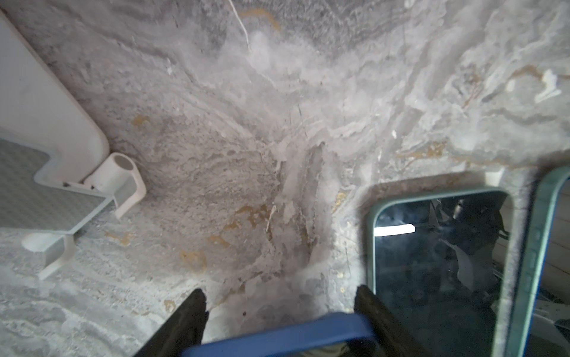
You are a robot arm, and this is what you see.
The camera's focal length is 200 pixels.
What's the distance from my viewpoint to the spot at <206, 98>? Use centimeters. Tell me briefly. Estimated at 9.8 centimeters.
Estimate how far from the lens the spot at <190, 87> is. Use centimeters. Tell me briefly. Maybe 9.7 centimeters.
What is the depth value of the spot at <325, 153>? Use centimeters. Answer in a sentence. The camera is 10.4 centimeters from the spot at <325, 153>.
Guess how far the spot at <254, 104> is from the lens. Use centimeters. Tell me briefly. Maybe 9.8 centimeters.
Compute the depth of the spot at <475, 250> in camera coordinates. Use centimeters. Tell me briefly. 10.7 centimeters from the camera.
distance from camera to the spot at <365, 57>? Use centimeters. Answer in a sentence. It's roughly 9.5 centimeters from the lens.
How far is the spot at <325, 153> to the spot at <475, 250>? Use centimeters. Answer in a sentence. It comes to 9.4 centimeters.
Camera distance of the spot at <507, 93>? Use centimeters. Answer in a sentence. I'd estimate 9.8 centimeters.
